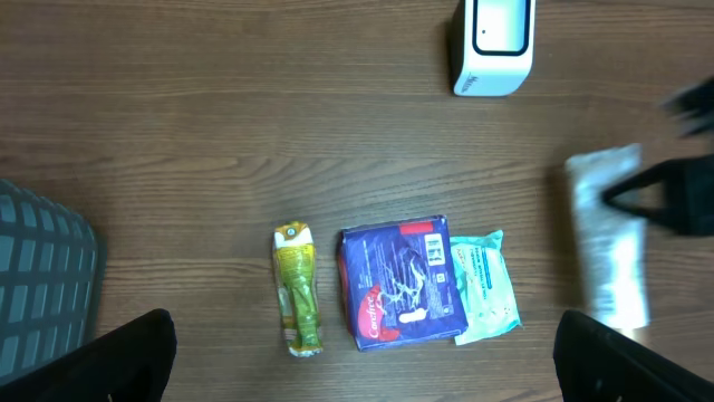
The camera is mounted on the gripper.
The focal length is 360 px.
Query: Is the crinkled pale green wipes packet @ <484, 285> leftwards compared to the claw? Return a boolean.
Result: false
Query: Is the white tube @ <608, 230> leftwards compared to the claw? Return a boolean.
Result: false
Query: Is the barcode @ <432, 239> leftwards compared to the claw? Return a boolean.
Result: false
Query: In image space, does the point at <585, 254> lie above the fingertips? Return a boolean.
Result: true
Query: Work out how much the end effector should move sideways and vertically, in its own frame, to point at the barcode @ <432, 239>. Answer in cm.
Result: right by 8.0 cm; down by 13.8 cm
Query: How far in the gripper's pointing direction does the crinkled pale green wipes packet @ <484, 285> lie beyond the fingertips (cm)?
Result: ~26.4 cm
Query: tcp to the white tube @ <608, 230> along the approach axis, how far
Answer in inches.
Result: ~10.7 in
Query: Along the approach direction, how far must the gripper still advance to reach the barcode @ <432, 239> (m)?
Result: ~0.267 m
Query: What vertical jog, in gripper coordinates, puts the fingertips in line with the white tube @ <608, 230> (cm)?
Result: down by 13.0 cm
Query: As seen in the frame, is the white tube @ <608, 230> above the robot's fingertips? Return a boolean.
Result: true
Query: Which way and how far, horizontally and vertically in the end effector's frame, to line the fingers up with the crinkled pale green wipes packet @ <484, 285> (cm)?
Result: right by 14.6 cm; down by 19.9 cm
